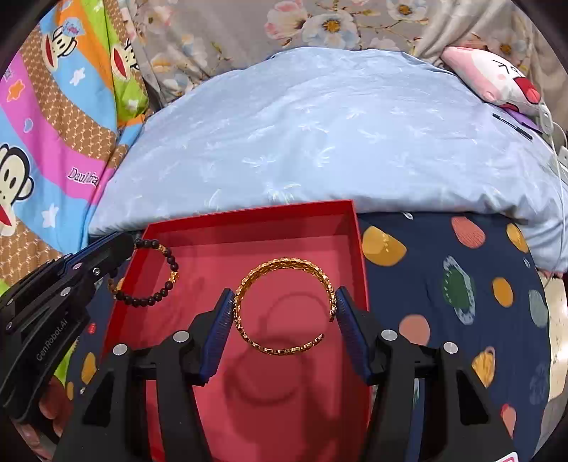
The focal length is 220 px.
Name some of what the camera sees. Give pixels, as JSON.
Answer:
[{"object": "gold open bangle", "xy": [284, 306]}, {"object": "bracelet", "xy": [169, 283]}, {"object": "colourful monkey blanket", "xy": [53, 142]}]

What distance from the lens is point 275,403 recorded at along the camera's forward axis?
0.143 m

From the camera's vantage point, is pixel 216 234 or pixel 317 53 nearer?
pixel 216 234

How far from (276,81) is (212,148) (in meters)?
0.398

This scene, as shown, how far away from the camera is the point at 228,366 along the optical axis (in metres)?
0.169

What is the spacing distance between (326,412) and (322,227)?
17.0cm

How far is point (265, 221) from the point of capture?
21.7 centimetres

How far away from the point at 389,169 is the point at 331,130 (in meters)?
0.121

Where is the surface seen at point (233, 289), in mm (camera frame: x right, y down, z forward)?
(-52, 50, 216)

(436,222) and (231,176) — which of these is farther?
(231,176)

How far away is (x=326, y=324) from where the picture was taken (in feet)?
0.575

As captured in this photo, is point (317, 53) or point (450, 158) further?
point (317, 53)

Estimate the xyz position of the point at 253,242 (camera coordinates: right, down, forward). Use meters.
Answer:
(-0.035, 0.004, 0.241)

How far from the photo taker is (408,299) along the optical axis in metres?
0.169

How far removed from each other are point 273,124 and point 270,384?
371 mm

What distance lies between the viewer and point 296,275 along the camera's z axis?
0.209 m

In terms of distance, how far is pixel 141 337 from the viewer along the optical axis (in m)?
0.198

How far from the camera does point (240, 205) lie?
0.237 meters
